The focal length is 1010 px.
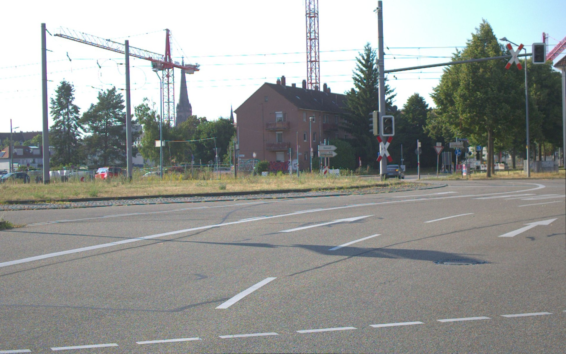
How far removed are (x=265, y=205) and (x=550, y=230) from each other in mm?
10995

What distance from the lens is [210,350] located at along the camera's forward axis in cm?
802

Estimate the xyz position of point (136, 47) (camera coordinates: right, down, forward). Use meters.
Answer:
(-8.84, -7.59, 61.52)

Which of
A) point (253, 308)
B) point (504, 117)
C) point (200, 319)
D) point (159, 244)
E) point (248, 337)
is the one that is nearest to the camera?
point (248, 337)

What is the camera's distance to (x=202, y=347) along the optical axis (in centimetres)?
815

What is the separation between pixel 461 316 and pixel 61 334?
3.77m

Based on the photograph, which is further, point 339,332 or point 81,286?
point 81,286

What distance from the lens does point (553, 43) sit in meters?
47.1

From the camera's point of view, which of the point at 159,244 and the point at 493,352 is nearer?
the point at 493,352

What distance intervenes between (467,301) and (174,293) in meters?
3.27

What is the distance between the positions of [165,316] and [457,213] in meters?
15.8

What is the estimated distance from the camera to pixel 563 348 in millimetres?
8123

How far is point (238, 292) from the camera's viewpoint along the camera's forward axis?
37.7 ft

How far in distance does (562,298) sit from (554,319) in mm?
1352

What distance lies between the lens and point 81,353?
7.87m

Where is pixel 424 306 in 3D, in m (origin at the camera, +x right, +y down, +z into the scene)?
(1.48, 1.35, 10.40)

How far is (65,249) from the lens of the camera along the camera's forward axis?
16.8 m

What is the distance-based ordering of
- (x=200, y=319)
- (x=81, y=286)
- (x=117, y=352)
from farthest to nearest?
(x=81, y=286), (x=200, y=319), (x=117, y=352)

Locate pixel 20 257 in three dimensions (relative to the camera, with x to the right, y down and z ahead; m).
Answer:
(-3.99, 1.28, 15.48)

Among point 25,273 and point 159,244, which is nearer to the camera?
point 25,273

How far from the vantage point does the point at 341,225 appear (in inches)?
844

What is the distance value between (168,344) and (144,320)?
123 centimetres

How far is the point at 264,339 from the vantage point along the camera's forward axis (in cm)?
856
